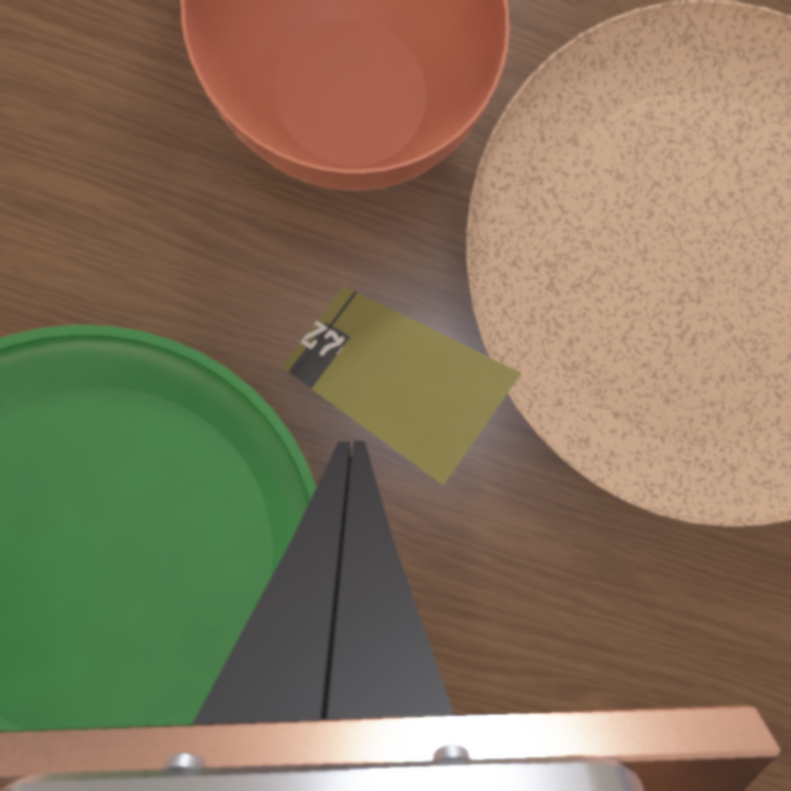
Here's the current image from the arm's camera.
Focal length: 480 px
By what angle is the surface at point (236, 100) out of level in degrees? 52
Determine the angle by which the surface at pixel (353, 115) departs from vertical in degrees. 90
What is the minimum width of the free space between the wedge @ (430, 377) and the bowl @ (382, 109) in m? 0.04
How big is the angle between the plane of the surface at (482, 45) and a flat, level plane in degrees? 67
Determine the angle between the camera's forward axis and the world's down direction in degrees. 5
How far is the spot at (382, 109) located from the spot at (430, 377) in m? 0.13
